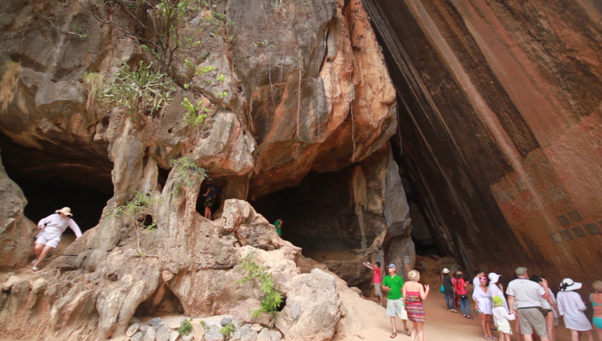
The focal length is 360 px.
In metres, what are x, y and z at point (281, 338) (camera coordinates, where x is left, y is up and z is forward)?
(0.27, -2.35, 4.99)

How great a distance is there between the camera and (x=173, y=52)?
271 inches

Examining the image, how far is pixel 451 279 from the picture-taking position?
8664 millimetres

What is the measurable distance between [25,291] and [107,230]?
125cm

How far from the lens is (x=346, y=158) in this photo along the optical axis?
9.80 metres

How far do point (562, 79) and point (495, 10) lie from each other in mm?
1668

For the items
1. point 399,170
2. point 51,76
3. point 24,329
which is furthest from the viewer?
point 399,170

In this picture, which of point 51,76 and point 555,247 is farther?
point 555,247

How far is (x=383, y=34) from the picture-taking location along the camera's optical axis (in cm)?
1066

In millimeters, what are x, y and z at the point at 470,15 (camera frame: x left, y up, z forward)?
(-3241, 2965, 6809)

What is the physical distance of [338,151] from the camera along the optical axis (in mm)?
9516

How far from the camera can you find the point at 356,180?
10641 mm

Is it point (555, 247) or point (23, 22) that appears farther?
point (555, 247)

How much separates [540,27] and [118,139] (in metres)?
7.34

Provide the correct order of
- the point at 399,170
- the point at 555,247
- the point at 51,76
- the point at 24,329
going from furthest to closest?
1. the point at 399,170
2. the point at 555,247
3. the point at 51,76
4. the point at 24,329

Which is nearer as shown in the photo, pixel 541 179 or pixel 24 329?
pixel 24 329

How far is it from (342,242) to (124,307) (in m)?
6.95

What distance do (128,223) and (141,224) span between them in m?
0.21

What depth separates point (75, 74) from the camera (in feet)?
21.4

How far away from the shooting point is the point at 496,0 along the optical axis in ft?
20.7

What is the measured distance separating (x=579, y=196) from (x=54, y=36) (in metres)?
10.1

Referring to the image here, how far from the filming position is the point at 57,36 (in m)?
6.59

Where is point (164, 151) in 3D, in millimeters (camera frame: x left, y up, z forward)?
(2454, 336, 6414)
